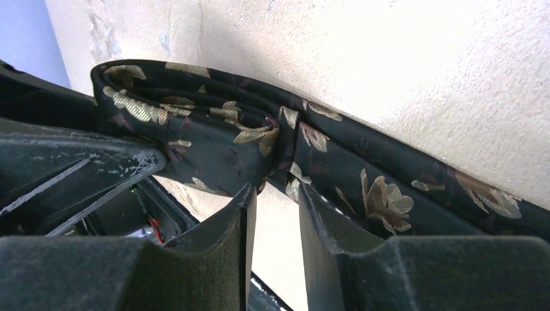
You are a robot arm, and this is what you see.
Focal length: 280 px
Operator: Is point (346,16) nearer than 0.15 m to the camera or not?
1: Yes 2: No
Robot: 1
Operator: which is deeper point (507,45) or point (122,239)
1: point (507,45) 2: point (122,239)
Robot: 1
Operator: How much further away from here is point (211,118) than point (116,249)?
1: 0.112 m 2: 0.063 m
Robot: 1
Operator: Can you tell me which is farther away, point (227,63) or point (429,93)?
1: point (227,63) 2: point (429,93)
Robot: 1
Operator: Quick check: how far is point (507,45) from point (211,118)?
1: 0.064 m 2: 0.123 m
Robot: 2
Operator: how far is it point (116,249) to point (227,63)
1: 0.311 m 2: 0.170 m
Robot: 2
